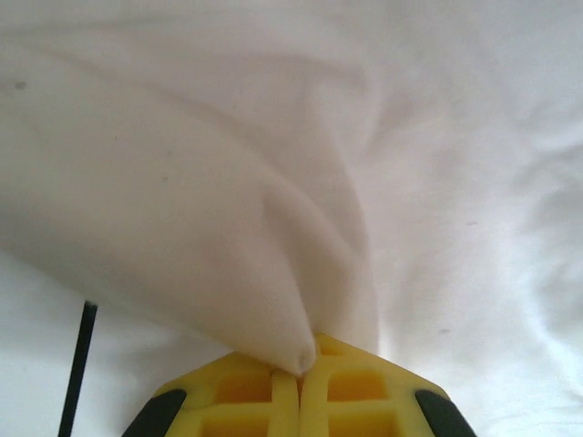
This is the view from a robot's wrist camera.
distance pixel x=250, y=104 and the cream t-shirt at x=273, y=137
Answer in cm. Roughly is fine. Tell me briefly.
Around 1 cm.
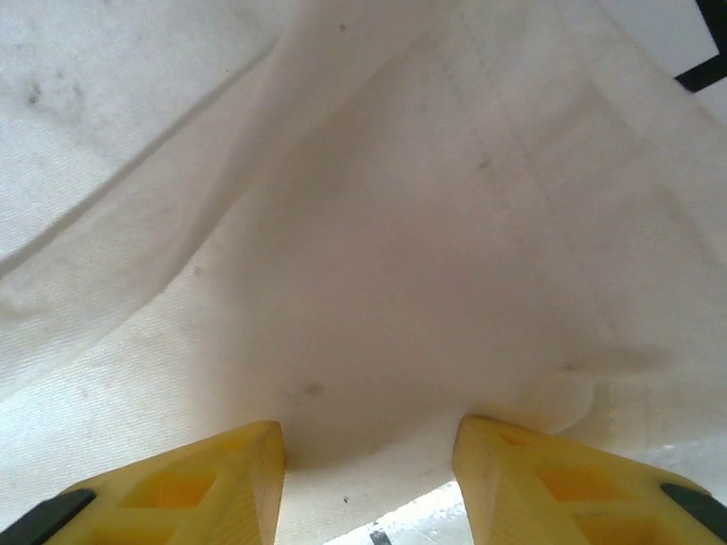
distance the cream cloth at x=364, y=251 and pixel x=226, y=300
Answer in cm. Roughly is fine. Tell me briefly.
Around 3 cm.
